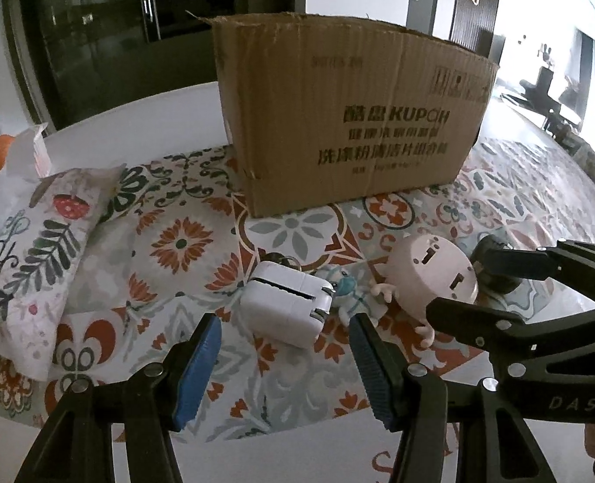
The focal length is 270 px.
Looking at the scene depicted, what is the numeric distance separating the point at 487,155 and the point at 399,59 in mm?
307

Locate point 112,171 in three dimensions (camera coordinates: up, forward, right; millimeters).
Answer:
(73, 219, -186)

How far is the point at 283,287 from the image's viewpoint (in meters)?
0.132

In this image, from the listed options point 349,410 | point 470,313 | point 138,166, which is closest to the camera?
point 470,313

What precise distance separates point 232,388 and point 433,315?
118 millimetres

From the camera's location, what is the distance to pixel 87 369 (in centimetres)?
13.0

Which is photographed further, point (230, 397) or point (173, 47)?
point (173, 47)

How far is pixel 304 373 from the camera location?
14.6 cm

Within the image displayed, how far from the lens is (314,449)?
0.117 m

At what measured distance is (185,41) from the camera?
44.3 centimetres

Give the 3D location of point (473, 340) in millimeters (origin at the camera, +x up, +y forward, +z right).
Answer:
(-42, 93, 77)

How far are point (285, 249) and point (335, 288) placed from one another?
6.0 centimetres

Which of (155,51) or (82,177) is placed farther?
(155,51)

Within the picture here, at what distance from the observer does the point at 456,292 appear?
0.468ft

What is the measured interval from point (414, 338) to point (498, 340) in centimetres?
8.4

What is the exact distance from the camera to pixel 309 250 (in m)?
0.202

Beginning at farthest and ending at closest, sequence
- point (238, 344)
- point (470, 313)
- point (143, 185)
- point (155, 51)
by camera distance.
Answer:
point (155, 51)
point (143, 185)
point (238, 344)
point (470, 313)

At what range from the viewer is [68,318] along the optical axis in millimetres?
151

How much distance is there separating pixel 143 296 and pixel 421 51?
0.261 metres

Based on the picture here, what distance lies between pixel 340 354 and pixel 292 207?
0.120 m

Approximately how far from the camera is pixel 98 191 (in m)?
0.203

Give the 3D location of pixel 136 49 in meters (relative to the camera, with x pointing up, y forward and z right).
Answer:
(0.454, 0.418, -0.365)

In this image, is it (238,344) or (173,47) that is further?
(173,47)
